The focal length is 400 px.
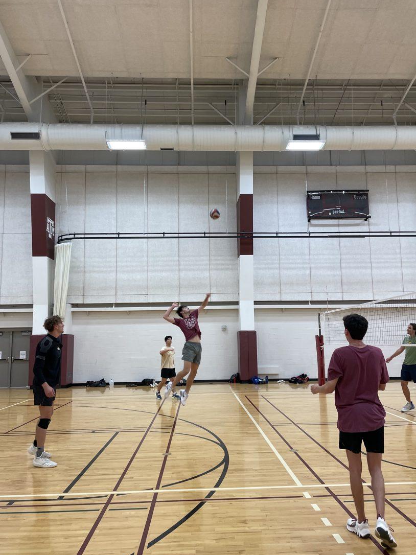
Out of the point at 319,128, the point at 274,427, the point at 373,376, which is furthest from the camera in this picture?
the point at 319,128

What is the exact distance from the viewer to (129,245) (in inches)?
668

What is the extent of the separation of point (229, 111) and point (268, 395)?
11348mm

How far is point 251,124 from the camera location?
1473 centimetres

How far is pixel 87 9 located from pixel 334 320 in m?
13.4

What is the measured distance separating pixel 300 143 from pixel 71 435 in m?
11.2

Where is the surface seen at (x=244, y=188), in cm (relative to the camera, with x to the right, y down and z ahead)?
(144, -347, 1580)

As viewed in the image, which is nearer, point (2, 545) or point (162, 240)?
point (2, 545)

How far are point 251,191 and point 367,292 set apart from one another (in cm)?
647

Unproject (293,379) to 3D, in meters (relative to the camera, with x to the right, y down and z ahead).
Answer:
(3.38, 4.07, 15.82)

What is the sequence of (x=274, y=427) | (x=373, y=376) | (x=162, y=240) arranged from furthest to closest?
(x=162, y=240) → (x=274, y=427) → (x=373, y=376)

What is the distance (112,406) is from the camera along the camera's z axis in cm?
1094

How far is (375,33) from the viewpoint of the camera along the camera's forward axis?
1252 centimetres

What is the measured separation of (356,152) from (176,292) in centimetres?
1008

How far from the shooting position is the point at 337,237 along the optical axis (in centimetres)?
1648

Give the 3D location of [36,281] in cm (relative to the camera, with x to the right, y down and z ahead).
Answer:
(-649, 15, 1533)

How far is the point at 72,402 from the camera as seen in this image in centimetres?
1166

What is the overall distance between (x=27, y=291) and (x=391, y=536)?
1606 centimetres

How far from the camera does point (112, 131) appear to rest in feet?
45.4

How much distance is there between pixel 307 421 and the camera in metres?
8.15

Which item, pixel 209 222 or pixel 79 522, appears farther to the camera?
pixel 209 222

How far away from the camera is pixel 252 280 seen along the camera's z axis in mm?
15813

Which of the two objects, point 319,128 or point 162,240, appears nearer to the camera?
point 319,128
